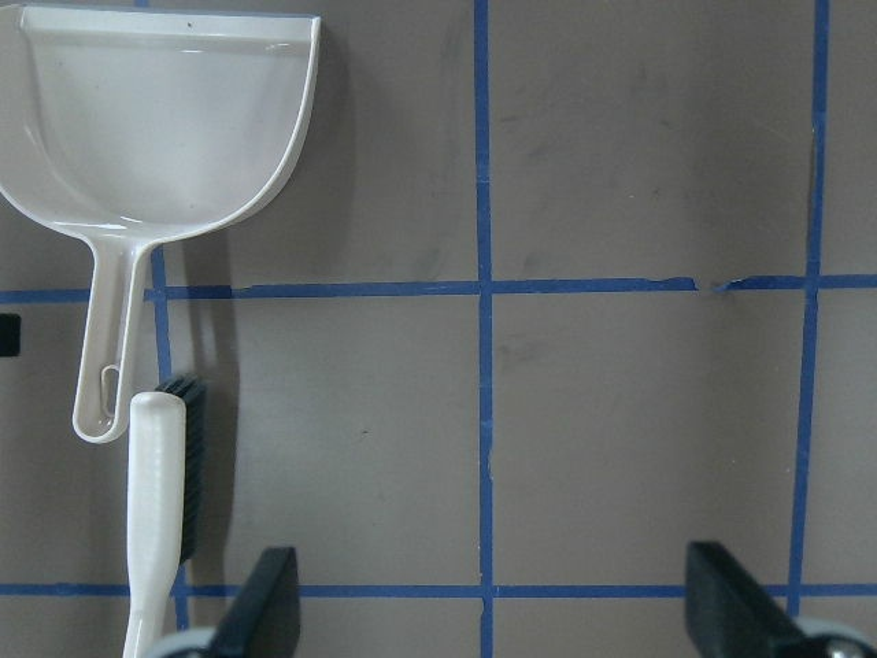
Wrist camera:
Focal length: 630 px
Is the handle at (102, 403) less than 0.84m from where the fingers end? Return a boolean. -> true
